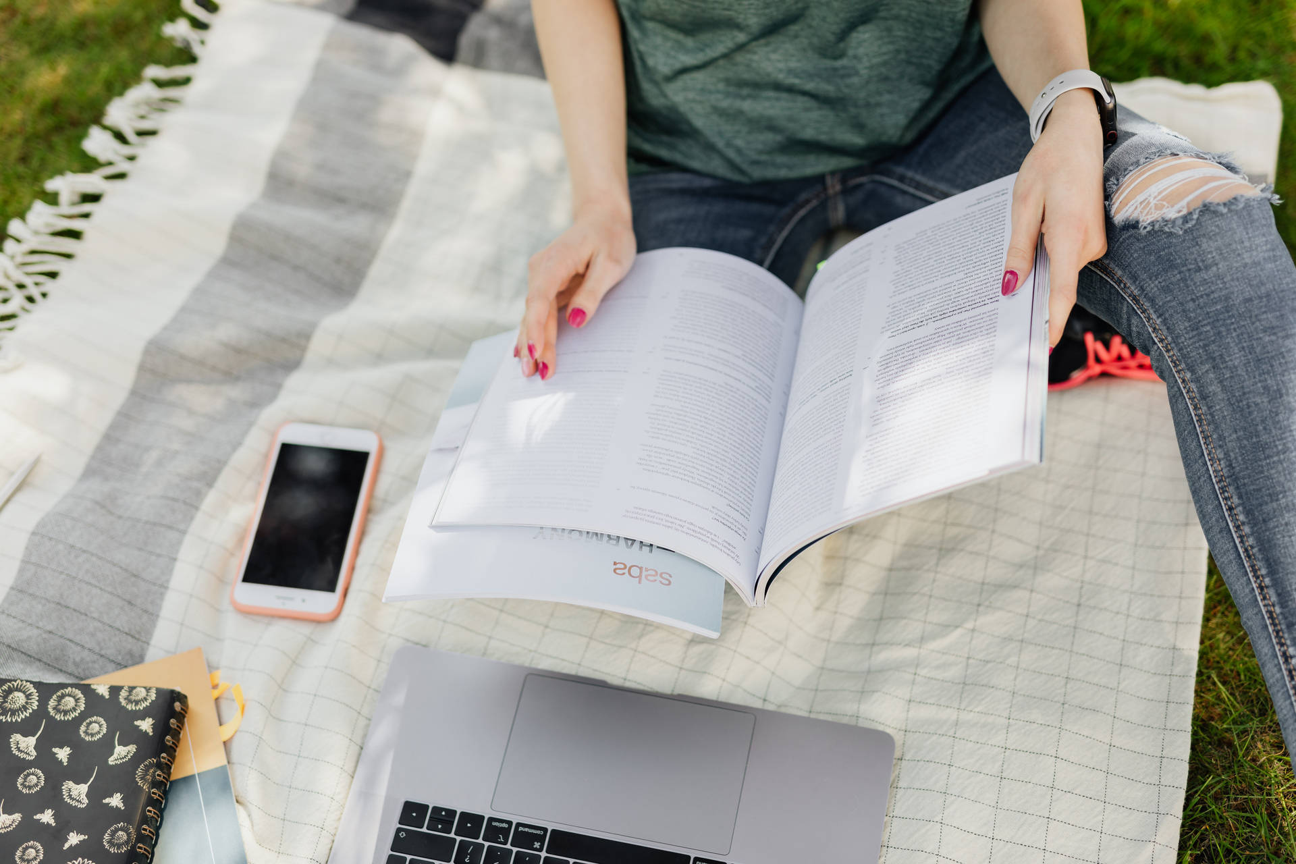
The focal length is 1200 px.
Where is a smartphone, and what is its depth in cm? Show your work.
Location: (306, 521)
Edges: (275, 614), (340, 428)
Apparent size = sqrt((340 - 275)^2 + (614 - 428)^2) = 197 px
True size: about 13.5 cm
Distance from the camera = focal length * true size / apparent size = 1200 * 13.5 / 197 = 82.2 cm
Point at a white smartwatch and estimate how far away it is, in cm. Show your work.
Location: (1070, 84)
Edges: (1031, 104), (1115, 100)
Apparent size = sqrt((1115 - 1031)^2 + (104 - 100)^2) = 84 px
True size: about 4.9 cm
Distance from the camera = focal length * true size / apparent size = 1200 * 4.9 / 84 = 70.0 cm
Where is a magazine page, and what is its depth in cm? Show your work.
Location: (910, 369)
Edges: (766, 576), (1015, 175)
Apparent size = sqrt((1015 - 766)^2 + (576 - 175)^2) = 472 px
True size: about 26.2 cm
Distance from the camera = focal length * true size / apparent size = 1200 * 26.2 / 472 = 66.6 cm
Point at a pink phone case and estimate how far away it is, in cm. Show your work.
Location: (346, 563)
Edges: (271, 613), (374, 434)
Apparent size = sqrt((374 - 271)^2 + (613 - 434)^2) = 207 px
True size: about 13.8 cm
Distance from the camera = focal length * true size / apparent size = 1200 * 13.8 / 207 = 80.0 cm
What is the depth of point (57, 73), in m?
1.084
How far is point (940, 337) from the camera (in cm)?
66.4
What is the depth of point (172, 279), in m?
0.941
